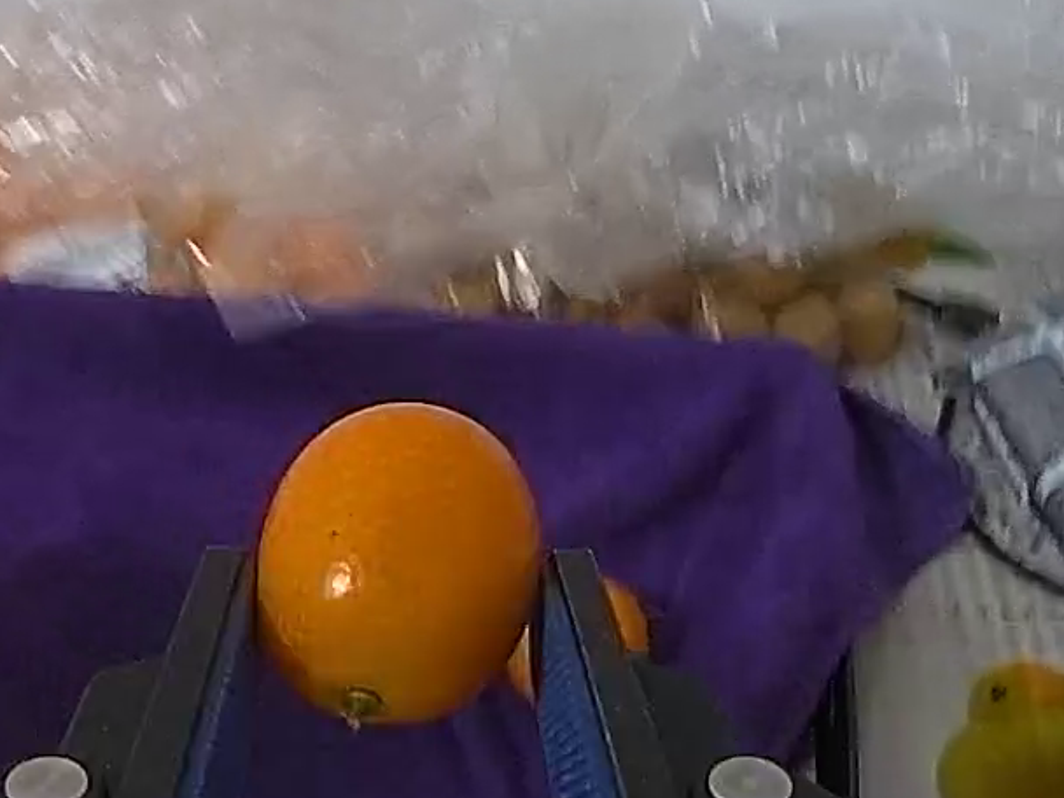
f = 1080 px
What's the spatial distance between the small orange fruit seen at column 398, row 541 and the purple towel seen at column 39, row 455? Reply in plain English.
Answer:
It comes to 242 millimeters.
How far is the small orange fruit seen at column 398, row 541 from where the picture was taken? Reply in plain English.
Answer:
106 millimeters from the camera.
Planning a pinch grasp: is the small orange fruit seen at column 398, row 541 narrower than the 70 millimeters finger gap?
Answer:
yes
